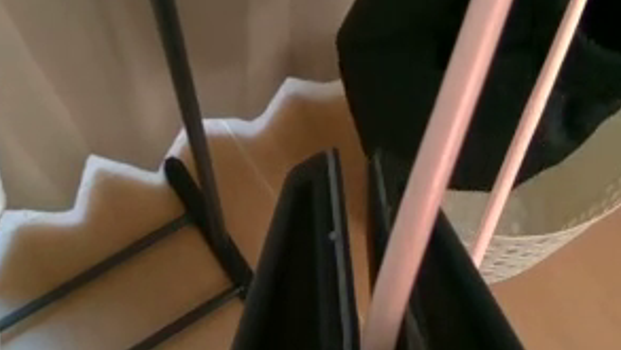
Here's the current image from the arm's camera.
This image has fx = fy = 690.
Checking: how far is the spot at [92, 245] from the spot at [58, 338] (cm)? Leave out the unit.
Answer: 17.8
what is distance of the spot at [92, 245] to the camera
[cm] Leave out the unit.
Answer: 126.6
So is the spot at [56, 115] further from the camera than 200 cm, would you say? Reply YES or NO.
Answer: NO
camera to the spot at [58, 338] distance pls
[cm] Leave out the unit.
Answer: 118.4
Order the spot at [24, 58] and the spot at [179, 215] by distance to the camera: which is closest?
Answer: spot at [24, 58]
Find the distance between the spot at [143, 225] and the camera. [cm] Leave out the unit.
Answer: 128.4
